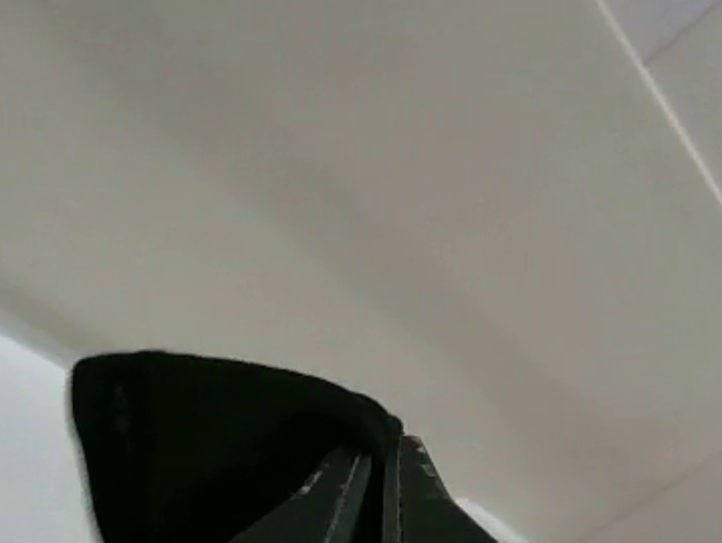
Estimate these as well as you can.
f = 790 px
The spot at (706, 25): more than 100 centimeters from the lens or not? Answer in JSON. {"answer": false}
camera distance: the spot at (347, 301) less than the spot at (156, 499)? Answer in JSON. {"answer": false}
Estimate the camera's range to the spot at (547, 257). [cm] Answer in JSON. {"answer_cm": 75.6}
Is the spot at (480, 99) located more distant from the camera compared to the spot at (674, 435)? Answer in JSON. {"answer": false}
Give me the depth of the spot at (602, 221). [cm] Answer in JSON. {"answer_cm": 73.9}
